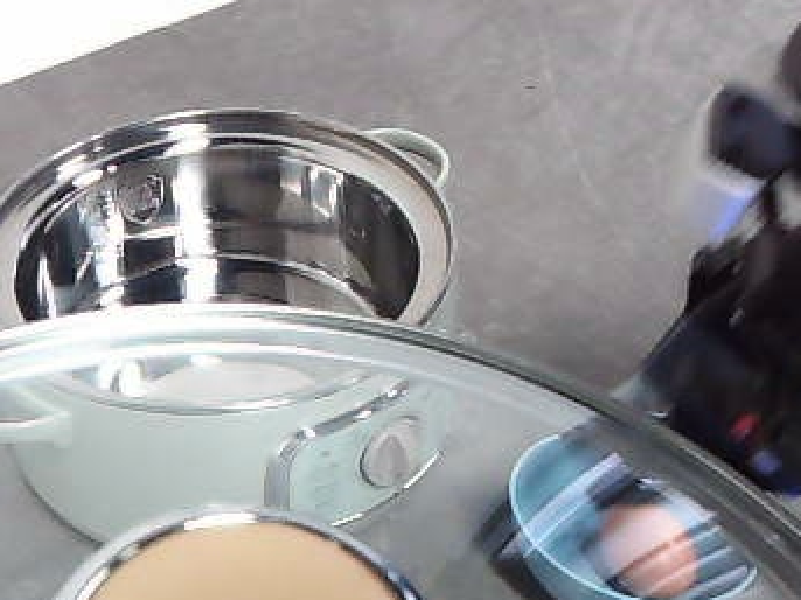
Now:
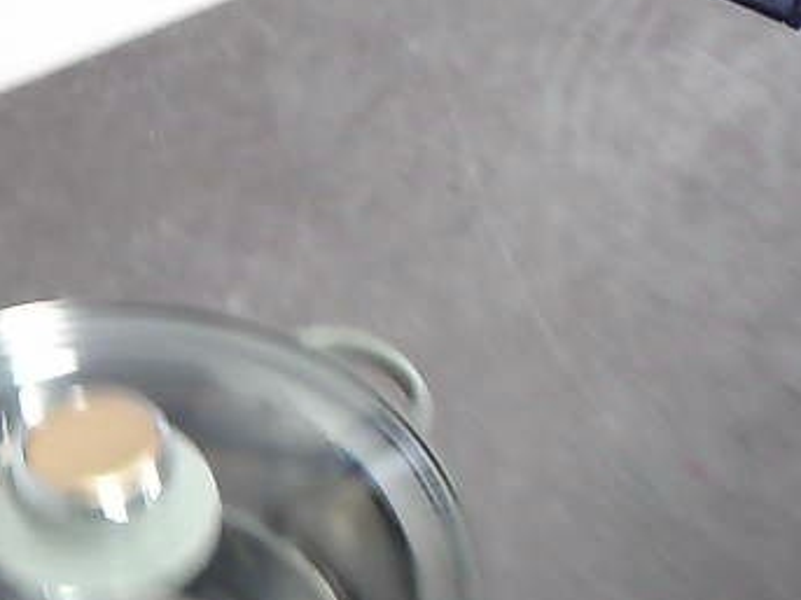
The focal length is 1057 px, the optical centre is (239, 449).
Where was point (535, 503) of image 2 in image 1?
[556, 295]
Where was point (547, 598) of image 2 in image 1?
[552, 353]
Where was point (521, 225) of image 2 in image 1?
[582, 113]
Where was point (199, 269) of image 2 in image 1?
hidden
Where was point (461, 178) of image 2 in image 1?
[537, 80]
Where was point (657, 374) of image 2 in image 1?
[673, 216]
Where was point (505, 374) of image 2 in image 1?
[548, 213]
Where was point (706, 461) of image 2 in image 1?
hidden
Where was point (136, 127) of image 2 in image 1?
[281, 45]
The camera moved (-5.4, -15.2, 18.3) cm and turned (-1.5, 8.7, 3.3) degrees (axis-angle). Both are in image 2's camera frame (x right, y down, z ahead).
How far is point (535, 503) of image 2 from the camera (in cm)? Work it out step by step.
Same point in image 1: (556, 295)
Lens distortion: small
Corrected for the turn = (556, 295) rotated by (1.5, -8.7, -3.3) degrees = (379, 259)
Disparity in y = 259 - 503 = -244 px
Pixels from centre = 259 - 449 = -190 px
Depth = (focal length × move down - pixels from centre × move ahead) / disparity = (1057 × (-15.2) - (-190) × 18.3) / (-244) = (-16066.4 - (-3477)) / (-244) = -12589.4 / (-244) = 51.6 cm
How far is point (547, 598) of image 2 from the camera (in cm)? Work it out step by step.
Same point in image 1: (552, 353)
Lens distortion: small
Corrected for the turn = (552, 353) rotated by (1.5, -8.7, -3.3) degrees = (378, 316)
Disparity in y = 316 - 598 = -282 px
Pixels from centre = 316 - 449 = -133 px
Depth = (focal length × move down - pixels from centre × move ahead) / disparity = (1057 × (-15.2) - (-133) × 18.3) / (-282) = (-16066.4 - (-2433.9)) / (-282) = -13632.5 / (-282) = 48.3 cm
